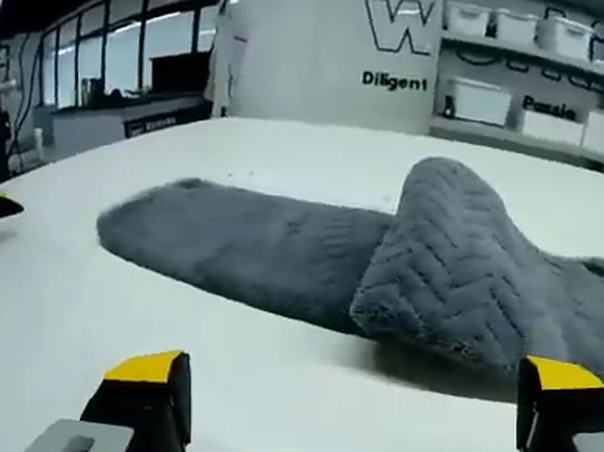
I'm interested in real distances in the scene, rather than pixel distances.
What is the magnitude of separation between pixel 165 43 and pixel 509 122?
158.73 inches

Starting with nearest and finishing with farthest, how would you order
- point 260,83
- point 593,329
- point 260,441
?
point 260,441
point 593,329
point 260,83

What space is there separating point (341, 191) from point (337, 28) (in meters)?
2.420

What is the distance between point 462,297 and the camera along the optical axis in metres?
0.157

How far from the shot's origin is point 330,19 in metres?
2.279

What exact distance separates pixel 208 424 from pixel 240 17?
2964 mm

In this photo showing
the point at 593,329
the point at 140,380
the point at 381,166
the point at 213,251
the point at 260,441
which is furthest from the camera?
the point at 381,166

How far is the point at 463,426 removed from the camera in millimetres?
125

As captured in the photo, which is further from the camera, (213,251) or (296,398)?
(213,251)

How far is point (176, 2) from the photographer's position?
10.802 feet

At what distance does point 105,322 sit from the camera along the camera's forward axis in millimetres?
190

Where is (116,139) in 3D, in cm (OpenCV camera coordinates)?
(-132.9, -57.8, 202.3)

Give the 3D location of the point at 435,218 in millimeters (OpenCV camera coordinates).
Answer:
(83, -4, 196)

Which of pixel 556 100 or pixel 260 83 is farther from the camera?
pixel 260 83

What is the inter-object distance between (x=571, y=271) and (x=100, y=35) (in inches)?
235.58

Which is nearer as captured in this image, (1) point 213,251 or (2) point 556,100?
(1) point 213,251

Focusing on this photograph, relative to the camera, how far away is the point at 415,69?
2.236 meters

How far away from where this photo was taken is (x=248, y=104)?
269.0 cm

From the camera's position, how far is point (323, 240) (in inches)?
10.62

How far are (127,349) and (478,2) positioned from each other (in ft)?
9.131

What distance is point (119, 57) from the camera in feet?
12.933

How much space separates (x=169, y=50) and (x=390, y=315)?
447.4 cm

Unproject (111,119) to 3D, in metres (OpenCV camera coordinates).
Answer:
(-1.357, -0.711, 1.962)
